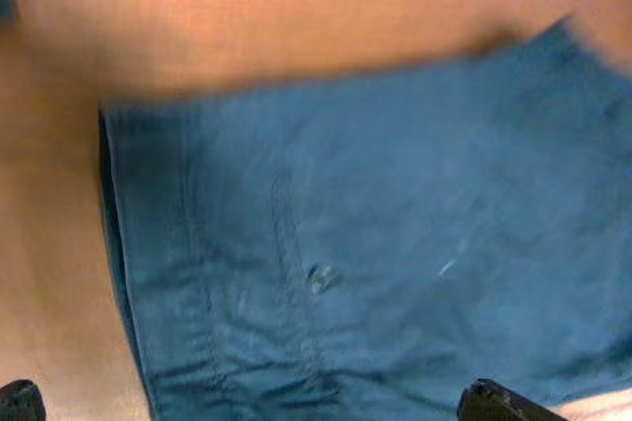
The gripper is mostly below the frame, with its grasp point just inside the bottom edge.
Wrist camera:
(1) how far r the fingers from the navy garment at (397, 233)
Solution: From the end effector fingertips to the navy garment at (397, 233) it is 23.1 centimetres.
